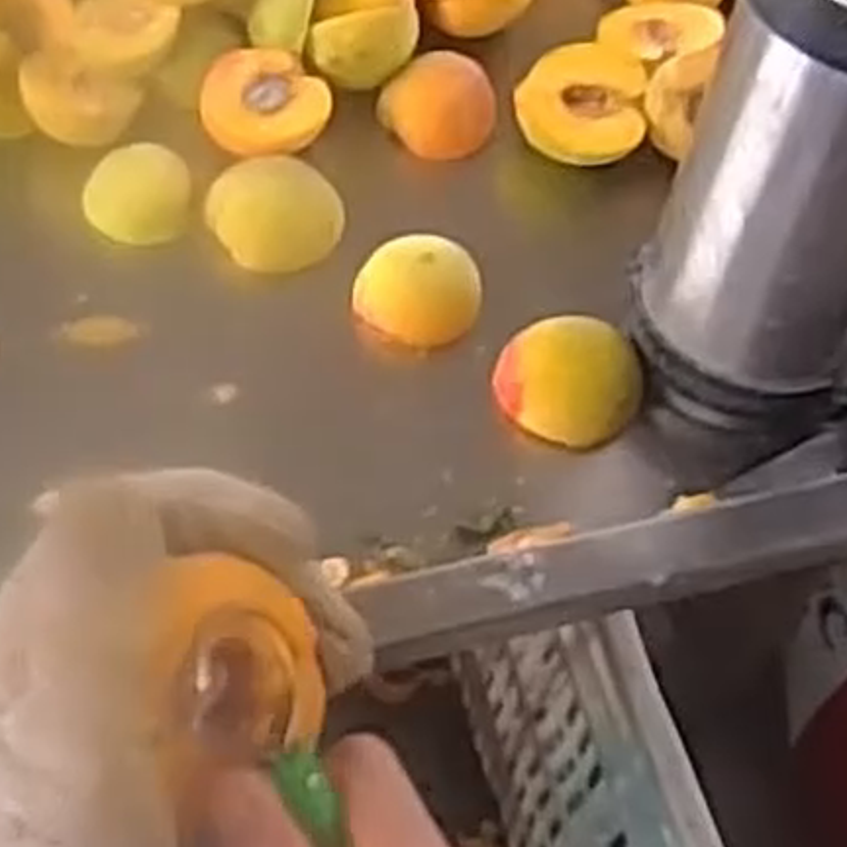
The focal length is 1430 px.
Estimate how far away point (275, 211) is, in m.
0.664
